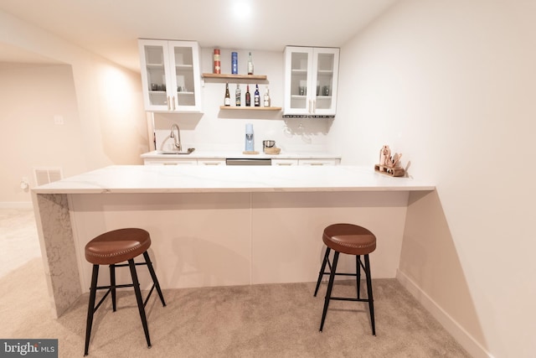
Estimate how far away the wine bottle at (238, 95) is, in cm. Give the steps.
Edges: (238, 83), (238, 106)
True size ≈ 33.3 cm
Size in pixels = 106 - 83 = 23 px
Focal length ≈ 250 px
Depth = focal length × true size / size in pixels = 250 × 33.3 / 23 = 362.0 cm
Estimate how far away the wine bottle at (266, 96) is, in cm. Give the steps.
Edges: (267, 86), (267, 107)
True size ≈ 30.9 cm
Size in pixels = 107 - 86 = 21 px
Depth = focal length × true size / size in pixels = 250 × 30.9 / 21 = 367.9 cm
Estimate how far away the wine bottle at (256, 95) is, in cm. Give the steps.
Edges: (257, 84), (257, 107)
True size ≈ 33.4 cm
Size in pixels = 107 - 84 = 23 px
Depth = focal length × true size / size in pixels = 250 × 33.4 / 23 = 363.0 cm
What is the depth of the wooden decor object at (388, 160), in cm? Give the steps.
Edges: (375, 164), (406, 175)
True size ≈ 26.9 cm
Size in pixels = √((406 - 375)² + (175 - 164)²) = 33 px
Depth = focal length × true size / size in pixels = 250 × 26.9 / 33 = 203.8 cm
